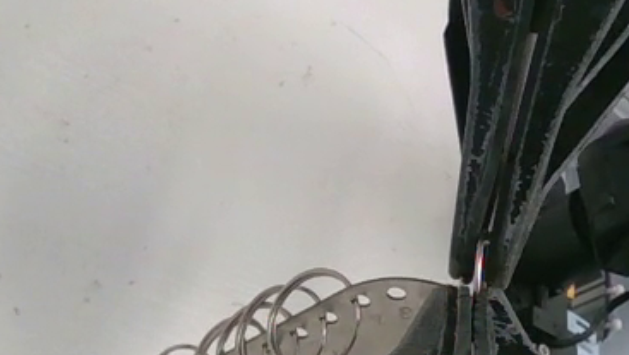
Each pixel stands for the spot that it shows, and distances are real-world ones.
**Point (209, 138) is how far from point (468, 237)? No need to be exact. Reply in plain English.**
Best guess: 31cm.

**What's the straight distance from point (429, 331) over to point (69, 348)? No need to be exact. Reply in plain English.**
About 27cm.

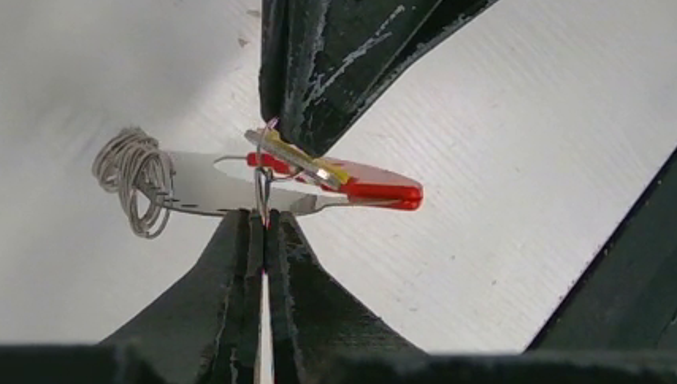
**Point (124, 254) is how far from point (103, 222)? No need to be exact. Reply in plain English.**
Best guess: 2cm.

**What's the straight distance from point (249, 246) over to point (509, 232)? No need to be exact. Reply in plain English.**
About 30cm.

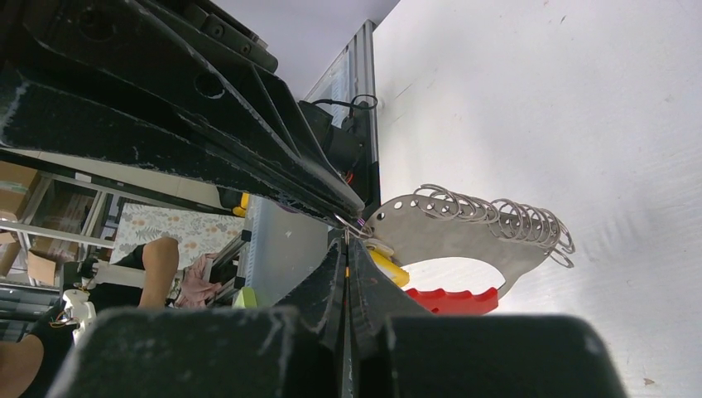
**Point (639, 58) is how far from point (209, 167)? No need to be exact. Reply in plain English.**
Best guess: 32cm.

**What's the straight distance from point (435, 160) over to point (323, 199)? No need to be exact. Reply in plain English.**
About 29cm.

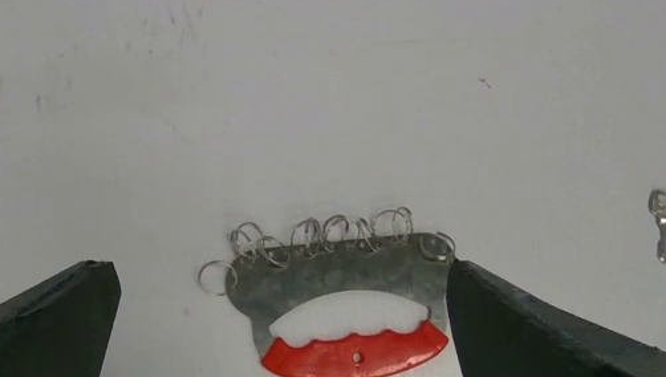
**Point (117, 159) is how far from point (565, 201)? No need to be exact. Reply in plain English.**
Best guess: 31cm.

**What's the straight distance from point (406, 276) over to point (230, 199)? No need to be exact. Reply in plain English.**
About 13cm.

